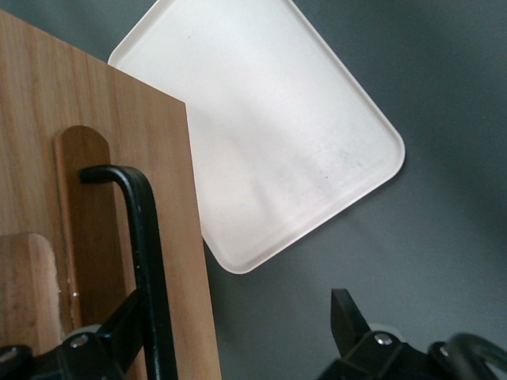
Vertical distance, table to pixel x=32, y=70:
28.0 centimeters
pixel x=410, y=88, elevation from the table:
0.0 centimeters
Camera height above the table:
37.6 centimeters
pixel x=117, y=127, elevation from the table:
23.6 centimeters
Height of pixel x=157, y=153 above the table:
20.5 centimeters
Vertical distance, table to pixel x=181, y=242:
19.9 centimeters
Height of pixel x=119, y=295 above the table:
25.9 centimeters
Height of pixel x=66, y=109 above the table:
26.7 centimeters
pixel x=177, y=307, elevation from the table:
21.5 centimeters
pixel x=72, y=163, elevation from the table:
27.2 centimeters
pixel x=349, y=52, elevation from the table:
0.0 centimeters
